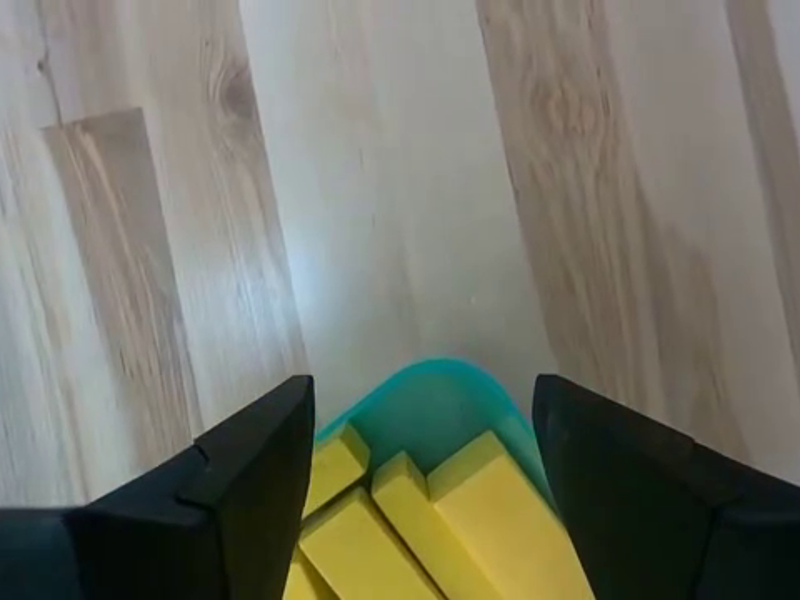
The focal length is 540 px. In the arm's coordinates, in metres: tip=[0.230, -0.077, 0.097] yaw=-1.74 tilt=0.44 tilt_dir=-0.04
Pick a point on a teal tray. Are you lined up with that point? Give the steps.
Teal tray: pixel (440, 402)
Going straight down, the gripper lands at: (419, 378)
Error right in the image ≈ 0.008 m
Error up in the image ≈ -0.009 m
Image right, in the arm's axes = (cos(yaw), sin(yaw)) = (cos(-1.74), sin(-1.74)) = (-0.168, -0.986)
Image up, in the arm's axes = (-sin(yaw), cos(yaw)) = (0.986, -0.168)
Move = error right × image right + error up × image up = 0.008 × (-0.168, -0.986) + (-0.009) × (0.986, -0.168) = (-0.010, -0.006) m
Target = tip + move = (0.230, -0.077) + (-0.010, -0.006) = (0.220, -0.083) m
Length of the move = √((-0.010)² + (-0.006)²) = 0.012 m
Lined up (within 0.02 m)? 0.012 < 0.02, so yes
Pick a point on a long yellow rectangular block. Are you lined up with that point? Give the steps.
Long yellow rectangular block: pixel (399, 485)
Going straight down, the gripper lands at: (419, 378)
Error right in the image ≈ -0.007 m
Error up in the image ≈ -0.034 m
Image right, in the arm's axes = (cos(yaw), sin(yaw)) = (cos(-1.74), sin(-1.74)) = (-0.168, -0.986)
Image up, in the arm's axes = (-sin(yaw), cos(yaw)) = (0.986, -0.168)
Move = error right × image right + error up × image up = -0.007 × (-0.168, -0.986) + (-0.034) × (0.986, -0.168) = (-0.032, 0.013) m
Target = tip + move = (0.230, -0.077) + (-0.032, 0.013) = (0.198, -0.064) m
Length of the move = √((-0.032)² + 0.013²) = 0.035 m
Lined up (within 0.02 m)? 0.035 ≥ 0.02, so no
